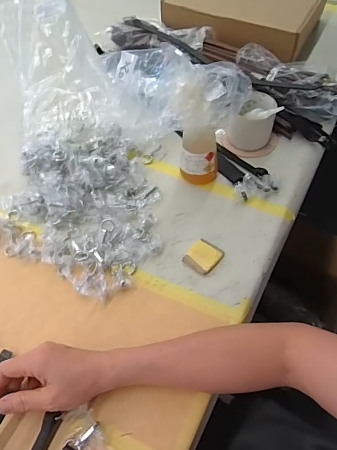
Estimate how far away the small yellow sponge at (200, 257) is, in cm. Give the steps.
Edges: (190, 246), (217, 265)
True span ≈ 5.0 cm
Span in pixels = √((217 - 190)² + (265 - 246)²) = 33 px
Focal length ≈ 350 px
Distance = focal length × true span / span in pixels = 350 × 5.0 / 33 = 53.0 cm
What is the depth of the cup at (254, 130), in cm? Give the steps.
Edges: (271, 97), (236, 149)
True span ≈ 11.7 cm
Span in pixels = √((271 - 236)² + (149 - 97)²) = 63 px
Distance = focal length × true span / span in pixels = 350 × 11.7 / 63 = 65.0 cm
